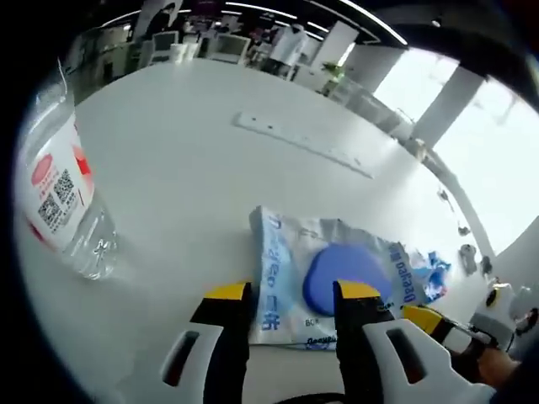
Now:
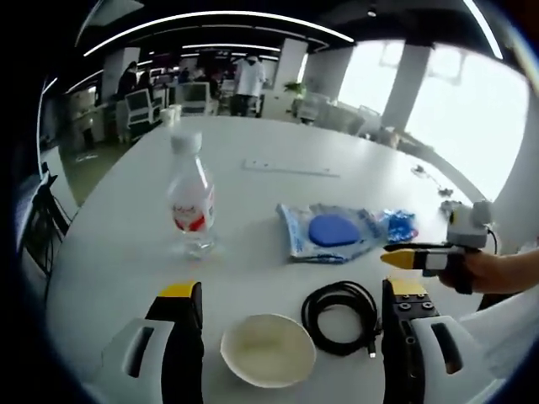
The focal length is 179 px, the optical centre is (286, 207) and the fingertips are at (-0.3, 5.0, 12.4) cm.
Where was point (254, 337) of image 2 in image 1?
out of view
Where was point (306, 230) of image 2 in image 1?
[301, 275]
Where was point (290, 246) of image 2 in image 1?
[254, 315]
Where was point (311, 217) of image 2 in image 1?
[319, 245]
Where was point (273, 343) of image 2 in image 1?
out of view
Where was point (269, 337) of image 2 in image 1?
out of view
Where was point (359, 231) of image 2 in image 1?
[388, 285]
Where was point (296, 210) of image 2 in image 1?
[293, 226]
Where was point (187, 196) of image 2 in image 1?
out of view
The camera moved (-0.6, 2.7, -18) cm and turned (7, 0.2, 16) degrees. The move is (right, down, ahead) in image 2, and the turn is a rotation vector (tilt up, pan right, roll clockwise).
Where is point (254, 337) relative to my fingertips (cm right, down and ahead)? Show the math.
Match in image 1: out of view, so can't triangulate
Depth by eye: about 13.2 cm
Right of the camera: about -3.1 cm
Down from the camera: about 12.1 cm
From the fingertips = (right, down, depth) - fingertips = (-3.1, 12.1, 13.2) - (-0.3, 5.0, 12.4) = (-2.8, 7.1, 0.8) cm
Between the fingers? no
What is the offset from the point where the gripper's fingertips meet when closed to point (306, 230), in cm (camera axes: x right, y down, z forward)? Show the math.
Match in image 1: (301, 275)
Lens distortion: small
With the camera's turn undone = (301, 275) rotated by (-7, -0.2, -16) degrees = (323, 294)
Shift in y = 294 - 230 = 64 px
Pixels from centre = 294 - 207 = 87 px
Depth = (focal length * move down - pixels from centre * move ahead) / shift = (179 * 2.7 - 87 * (-18)) / 64 = (483.3 - (-1566)) / 64 = 2049.3 / 64 = 32.0 cm
Right of the camera: about 3.4 cm
Down from the camera: about 4.1 cm
From the fingertips = (right, down, depth) - fingertips = (3.4, 4.1, 32.0) - (-0.3, 5.0, 12.4) = (3.7, -0.9, 19.6) cm
Between the fingers? no
